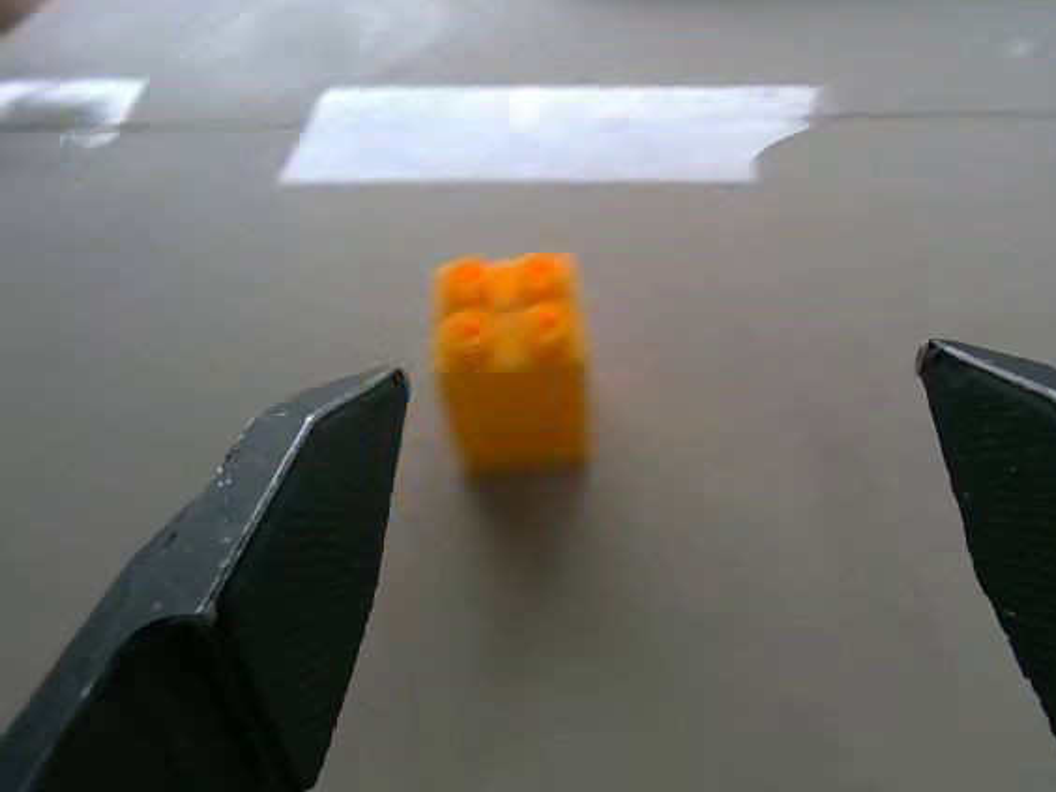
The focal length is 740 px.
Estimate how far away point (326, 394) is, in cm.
8.5
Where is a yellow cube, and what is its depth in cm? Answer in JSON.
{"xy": [510, 337], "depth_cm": 15.1}
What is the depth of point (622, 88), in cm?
29.2
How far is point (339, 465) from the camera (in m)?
0.08
